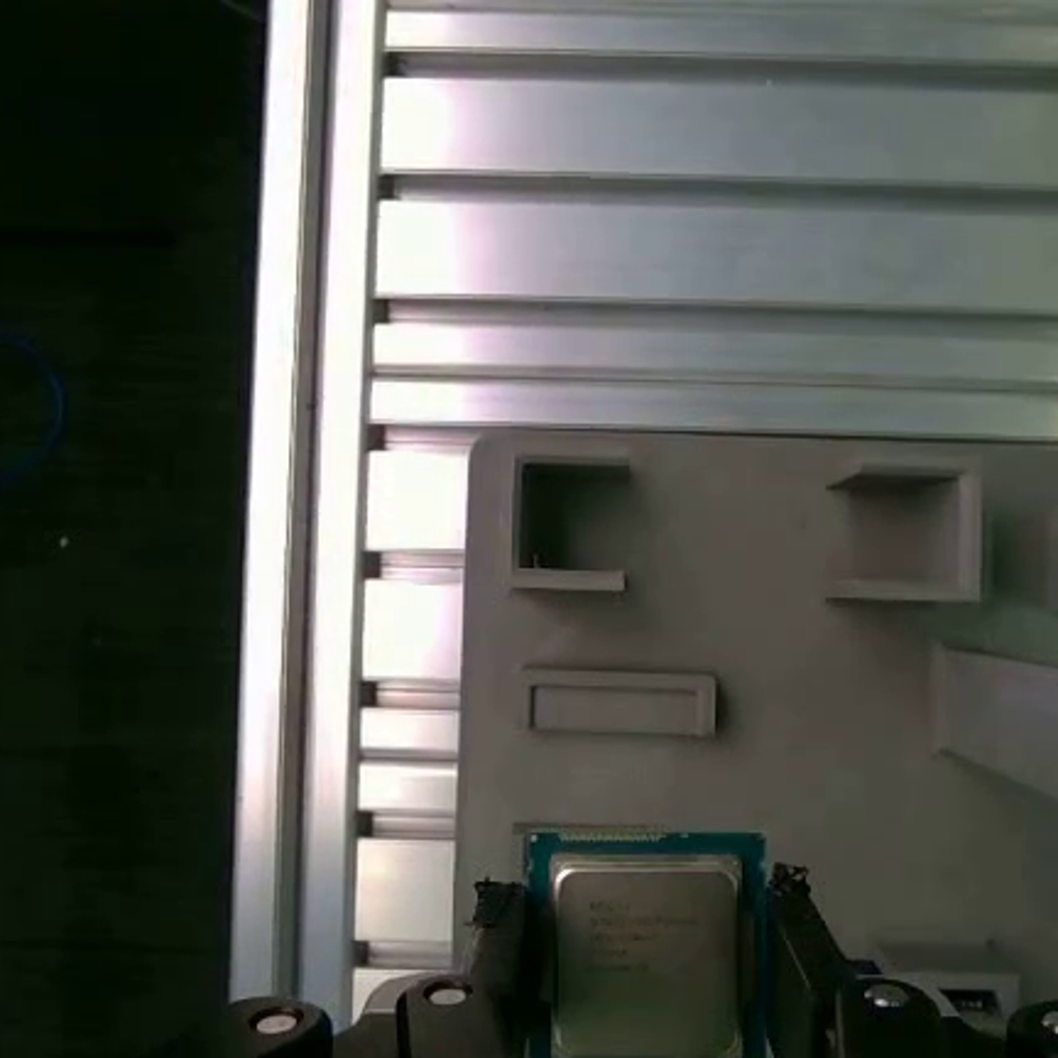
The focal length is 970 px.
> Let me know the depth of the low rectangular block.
11 inches.
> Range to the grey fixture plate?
It's roughly 11 inches from the lens.
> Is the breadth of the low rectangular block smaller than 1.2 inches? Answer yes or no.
yes
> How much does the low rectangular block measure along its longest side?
About 2 inches.
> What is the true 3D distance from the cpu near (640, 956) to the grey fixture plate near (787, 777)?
6 inches
